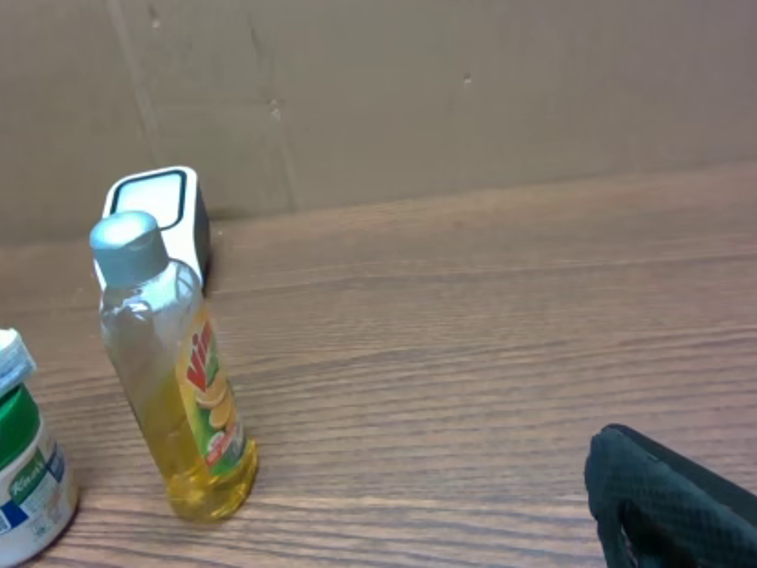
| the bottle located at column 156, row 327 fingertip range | 7.1 in |
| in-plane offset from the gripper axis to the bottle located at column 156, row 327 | left by 2.6 in, down by 2.9 in |
